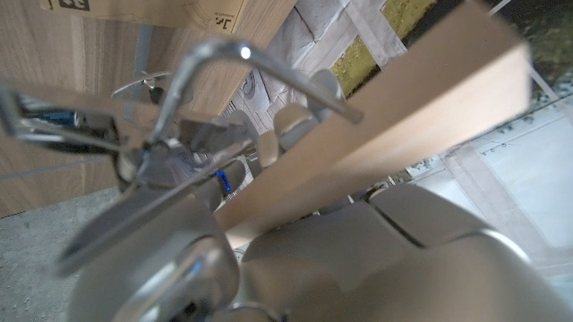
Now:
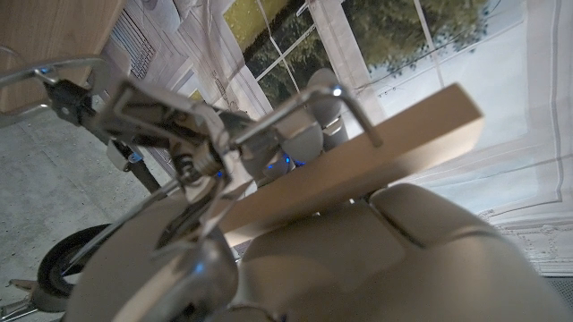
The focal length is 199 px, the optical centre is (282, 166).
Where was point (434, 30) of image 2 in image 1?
[553, 79]
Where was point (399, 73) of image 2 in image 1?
[509, 128]
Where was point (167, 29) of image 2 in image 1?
[259, 110]
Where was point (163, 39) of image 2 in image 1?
[255, 118]
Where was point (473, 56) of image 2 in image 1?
out of view
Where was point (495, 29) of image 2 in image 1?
out of view
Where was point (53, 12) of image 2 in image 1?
[191, 108]
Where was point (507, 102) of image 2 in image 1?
out of view
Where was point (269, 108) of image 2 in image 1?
hidden
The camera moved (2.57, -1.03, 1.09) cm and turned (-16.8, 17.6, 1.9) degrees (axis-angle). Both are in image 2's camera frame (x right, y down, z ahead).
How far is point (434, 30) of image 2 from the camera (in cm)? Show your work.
Match in image 1: (553, 79)
Lens distortion: small, but non-square pixels can throw off triangulation
Depth ≈ 24.0 cm
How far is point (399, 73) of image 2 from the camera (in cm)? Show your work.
Match in image 1: (509, 128)
Lens distortion: small, but non-square pixels can throw off triangulation
Depth ≈ 27.5 cm
